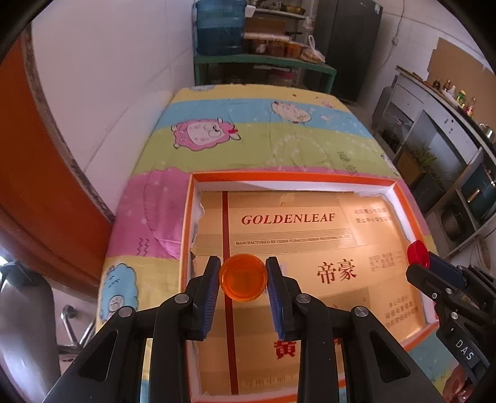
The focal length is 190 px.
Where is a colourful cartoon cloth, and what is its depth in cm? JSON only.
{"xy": [267, 136], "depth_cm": 30.8}
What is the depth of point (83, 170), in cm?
14.5
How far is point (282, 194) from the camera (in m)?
0.233
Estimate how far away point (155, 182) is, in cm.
23.8
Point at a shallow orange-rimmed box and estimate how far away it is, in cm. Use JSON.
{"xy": [279, 177], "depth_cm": 21.9}
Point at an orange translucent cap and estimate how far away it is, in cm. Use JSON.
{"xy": [243, 276], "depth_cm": 11.7}
